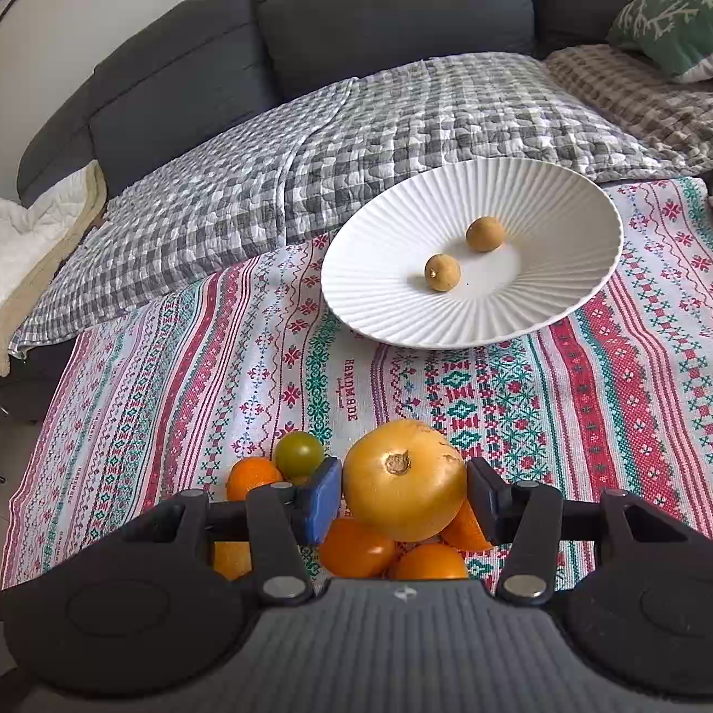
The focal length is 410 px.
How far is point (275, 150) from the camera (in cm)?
42.1
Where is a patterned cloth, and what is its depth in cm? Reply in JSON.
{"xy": [676, 389], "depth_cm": 18.7}
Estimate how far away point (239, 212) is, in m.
0.38
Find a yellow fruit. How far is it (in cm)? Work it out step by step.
Pixel: (405, 481)
Opposite edges: (351, 448), (458, 510)
Span in the image = sqrt((458 - 351)**2 + (510 - 448)**2) = 124 px
Physical span ~ 4.3 cm
Depth = focal length * physical span / span in the image = 410 * 4.3 / 124 = 14.2 cm
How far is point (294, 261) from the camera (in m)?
0.36
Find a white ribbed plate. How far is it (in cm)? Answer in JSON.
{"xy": [564, 226], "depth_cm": 25.8}
